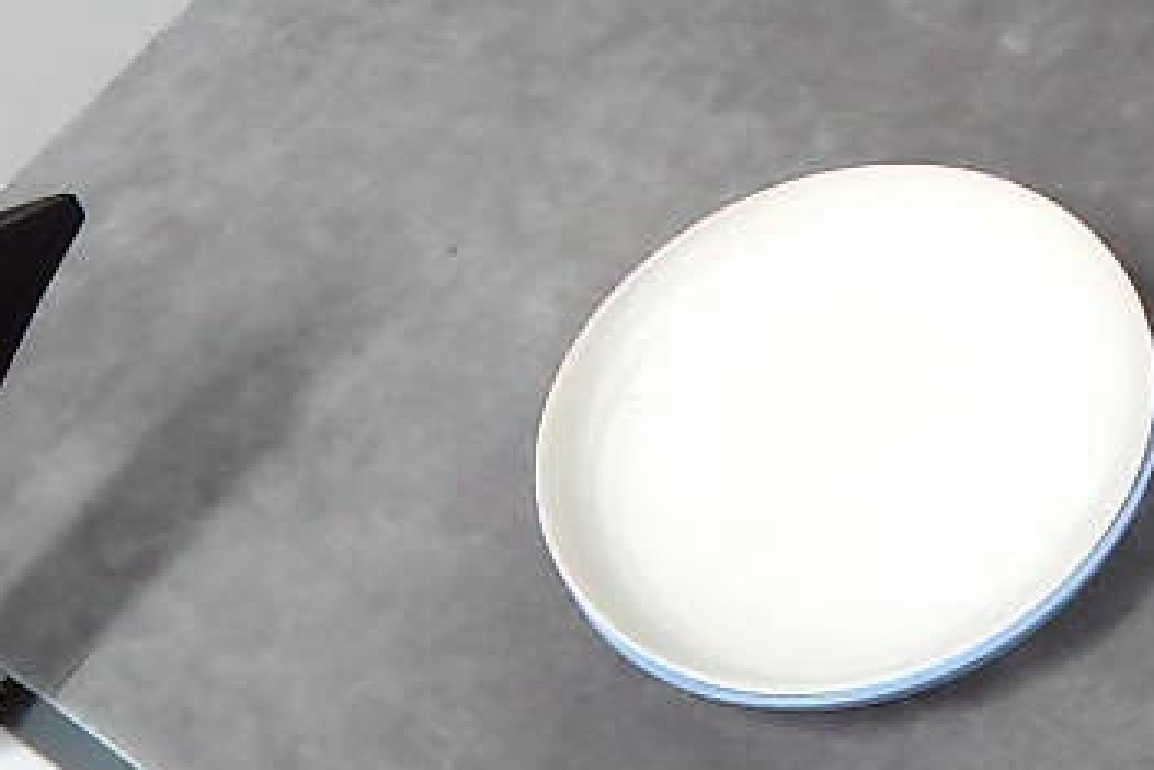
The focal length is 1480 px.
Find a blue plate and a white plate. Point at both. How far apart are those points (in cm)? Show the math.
Blue plate: at (1010, 640), depth ≈ 41.1 cm
White plate: at (856, 422), depth ≈ 49.4 cm
Gap in the image plane ≈ 7.5 cm
Depth gap = 49.4 - 41.1 = 8.3 cm
Distance = sqrt(gap in the image plane^2 + depth gap^2) = sqrt(7.5^2 + 8.3^2) = 11.2 cm
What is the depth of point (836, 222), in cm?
53.6
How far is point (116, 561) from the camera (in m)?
0.61
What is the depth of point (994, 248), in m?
0.50
